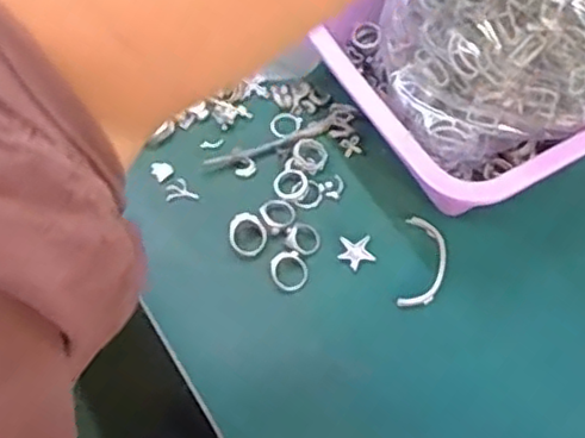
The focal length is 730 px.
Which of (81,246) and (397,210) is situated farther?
(397,210)

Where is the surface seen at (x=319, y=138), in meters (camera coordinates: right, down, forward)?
(0.020, -0.058, 0.530)

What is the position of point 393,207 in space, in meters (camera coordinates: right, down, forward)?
(0.070, -0.008, 0.502)

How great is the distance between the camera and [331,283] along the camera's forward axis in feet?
1.571

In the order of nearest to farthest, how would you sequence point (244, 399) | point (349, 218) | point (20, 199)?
point (20, 199), point (244, 399), point (349, 218)

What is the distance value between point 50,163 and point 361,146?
1.148ft

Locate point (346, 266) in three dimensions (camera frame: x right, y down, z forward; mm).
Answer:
(35, 31, 483)

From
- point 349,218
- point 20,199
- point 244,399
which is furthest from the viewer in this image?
point 349,218

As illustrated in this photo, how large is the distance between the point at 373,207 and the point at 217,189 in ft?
0.358

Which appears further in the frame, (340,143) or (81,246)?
(340,143)

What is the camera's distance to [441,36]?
430 millimetres

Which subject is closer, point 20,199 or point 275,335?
point 20,199

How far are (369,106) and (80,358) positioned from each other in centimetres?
26.0

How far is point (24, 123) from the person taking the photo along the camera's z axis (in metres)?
0.209

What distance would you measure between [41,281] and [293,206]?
12.20 inches

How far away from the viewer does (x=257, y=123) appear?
1.767ft

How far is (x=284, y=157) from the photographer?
1.706ft

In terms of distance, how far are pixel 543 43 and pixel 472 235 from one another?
15.2cm

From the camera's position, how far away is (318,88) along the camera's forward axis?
1.811ft

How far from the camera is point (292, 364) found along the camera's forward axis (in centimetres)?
46.1

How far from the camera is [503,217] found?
497 mm

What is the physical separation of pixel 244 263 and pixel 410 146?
0.432 ft

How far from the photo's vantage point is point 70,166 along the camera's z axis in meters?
0.205
